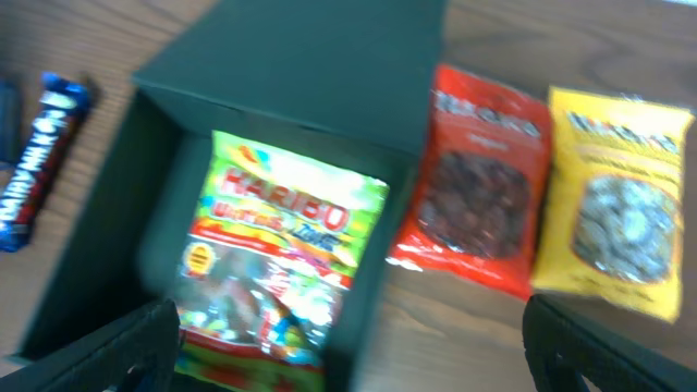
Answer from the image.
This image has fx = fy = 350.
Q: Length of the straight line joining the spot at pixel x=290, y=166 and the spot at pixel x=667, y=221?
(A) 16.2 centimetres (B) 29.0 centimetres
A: B
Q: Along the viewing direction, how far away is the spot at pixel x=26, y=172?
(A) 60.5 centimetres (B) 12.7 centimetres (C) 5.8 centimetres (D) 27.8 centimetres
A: D
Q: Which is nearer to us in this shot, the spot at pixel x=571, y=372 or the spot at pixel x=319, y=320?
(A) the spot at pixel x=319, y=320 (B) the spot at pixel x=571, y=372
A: B
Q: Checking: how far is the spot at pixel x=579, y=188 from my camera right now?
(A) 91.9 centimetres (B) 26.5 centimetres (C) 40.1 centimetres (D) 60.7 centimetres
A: B
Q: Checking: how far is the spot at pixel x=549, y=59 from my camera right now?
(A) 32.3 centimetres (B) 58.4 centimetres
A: A
